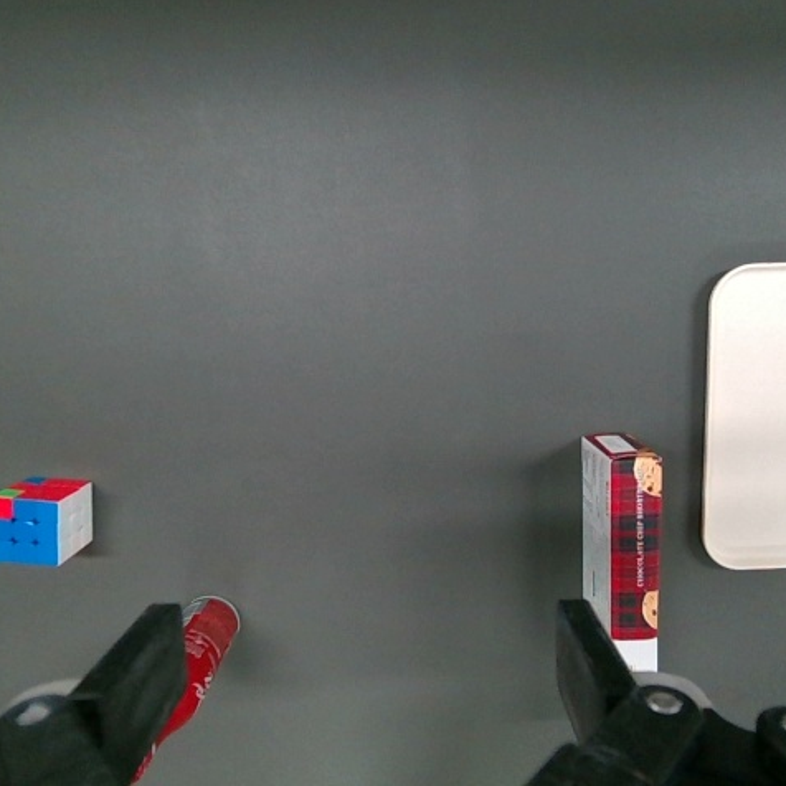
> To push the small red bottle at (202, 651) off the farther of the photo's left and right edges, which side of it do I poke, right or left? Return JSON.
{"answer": "left"}
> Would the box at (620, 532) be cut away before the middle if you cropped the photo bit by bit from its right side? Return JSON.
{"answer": "yes"}
